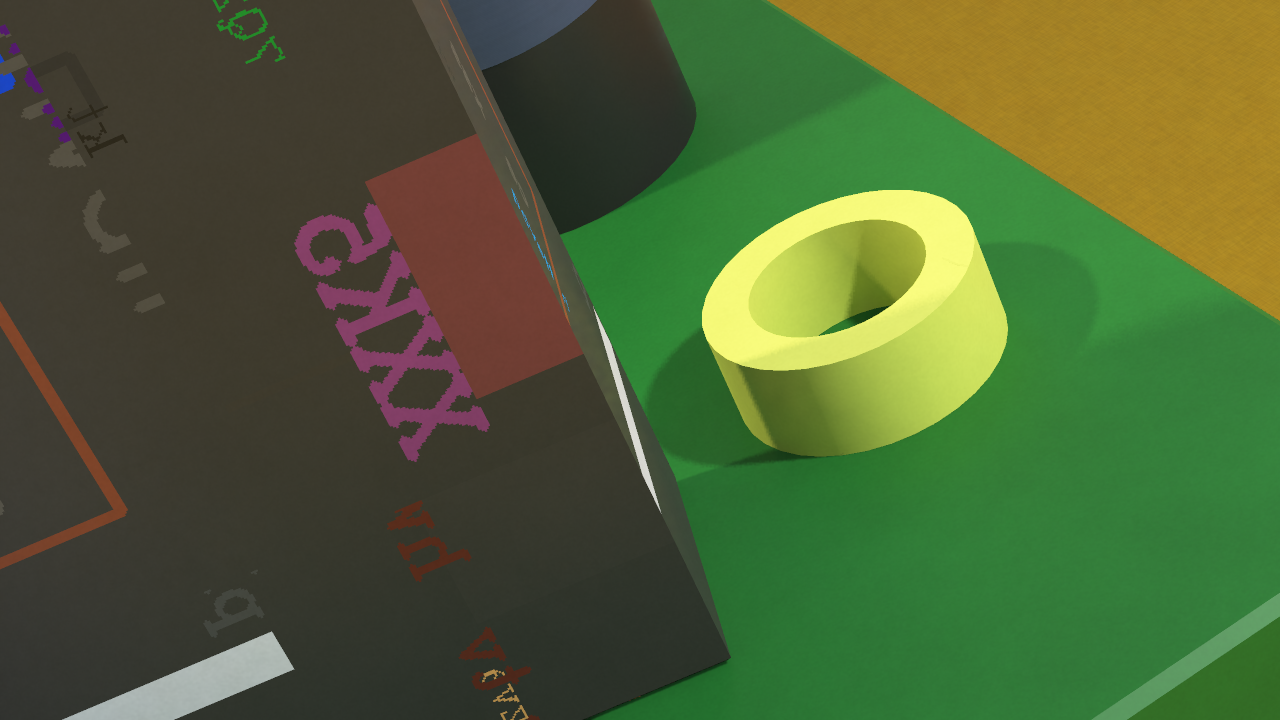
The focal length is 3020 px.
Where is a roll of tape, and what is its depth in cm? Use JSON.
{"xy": [871, 359], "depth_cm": 49.5}
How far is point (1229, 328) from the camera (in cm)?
49.5
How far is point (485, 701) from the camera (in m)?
0.471
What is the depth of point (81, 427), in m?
0.434
